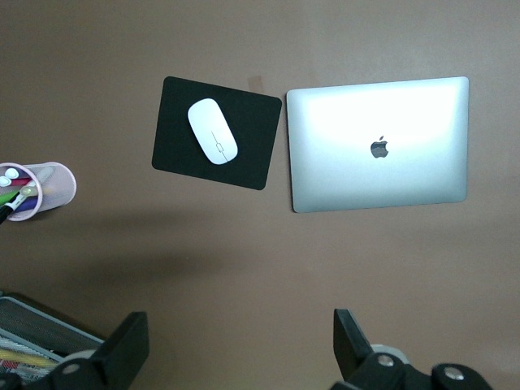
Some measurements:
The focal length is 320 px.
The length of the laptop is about 301 millimeters.
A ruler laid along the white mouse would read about 110 millimeters.
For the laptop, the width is 210 millimeters.
